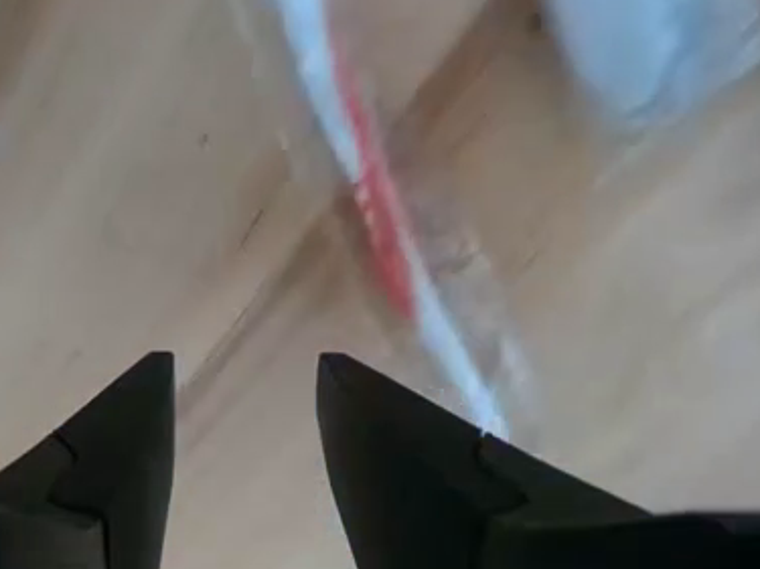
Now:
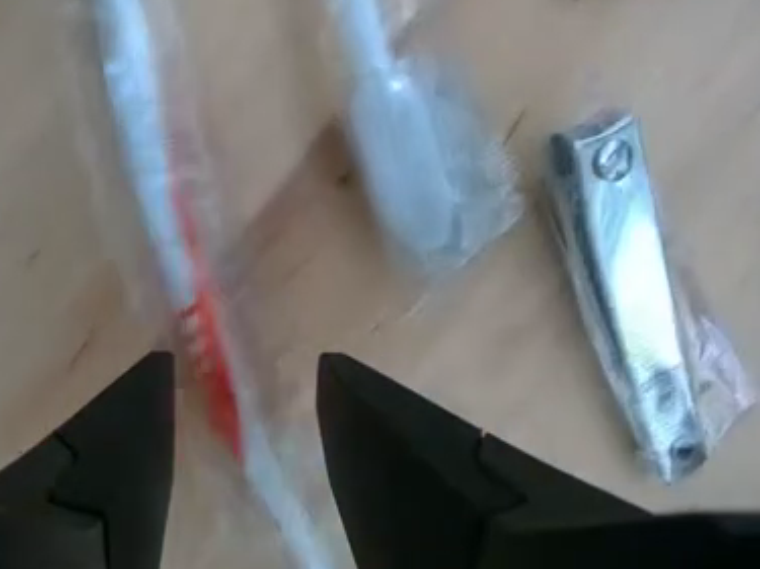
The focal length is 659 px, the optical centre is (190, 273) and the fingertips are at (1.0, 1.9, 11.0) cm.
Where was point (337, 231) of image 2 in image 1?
[528, 81]
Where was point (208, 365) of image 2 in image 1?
[377, 235]
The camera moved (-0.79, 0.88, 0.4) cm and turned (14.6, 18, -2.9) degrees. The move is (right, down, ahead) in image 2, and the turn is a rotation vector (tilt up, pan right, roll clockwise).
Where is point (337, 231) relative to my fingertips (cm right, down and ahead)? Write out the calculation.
Match in image 1: (528, 81)
Lens distortion: small
Corrected for the turn = (528, 81) rotated by (-14.6, -18, 2.9) degrees = (292, 275)
Shift in x = 292 − 337 = -45 px
Pixels from centre = 292 − 190 = 102 px
Depth = (focal length × move right − pixels from centre × move ahead) / shift = (659 × (-0.79) − 102 × 0.4) / (-45) = (-520.61 − 40.8) / (-45) = -561.41 / (-45) = 12.5 cm
Right of the camera = (x − centre x) × depth / focal length = (337 − 190) × 12.5 / 659 = 2.8 cm
Down from the camera = (y − centre y) × depth / focal length = (231 − 273) × 12.5 / 659 = -0.8 cm
From the fingertips = (right, down, depth) − fingertips = (2.8, -0.8, 12.5) − (1.0, 1.9, 11.0) = (1.8, -2.7, 1.5) cm
Between the fingers? no
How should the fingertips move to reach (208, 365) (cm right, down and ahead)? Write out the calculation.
Match in image 1: (377, 235)
Lens distortion: small
Corrected for the turn = (377, 235) rotated by (-14.6, -18, 2.9) degrees = (163, 408)
Shift in x = 163 − 208 = -45 px
Pixels from centre = 163 − 190 = -27 px
Depth = (focal length × move right − pixels from centre × move ahead) / shift = (659 × (-0.79) − (-27) × 0.4) / (-45) = (-520.61 − (-10.8)) / (-45) = -509.81 / (-45) = 11.3 cm
Right of the camera = (x − centre x) × depth / focal length = (208 − 190) × 11.3 / 659 = 0.3 cm
Down from the camera = (y − centre y) × depth / focal length = (365 − 273) × 11.3 / 659 = 1.6 cm
From the fingertips = (right, down, depth) − fingertips = (0.3, 1.6, 11.3) − (1.0, 1.9, 11.0) = (-0.7, -0.3, 0.3) cm
Between the fingers? yes
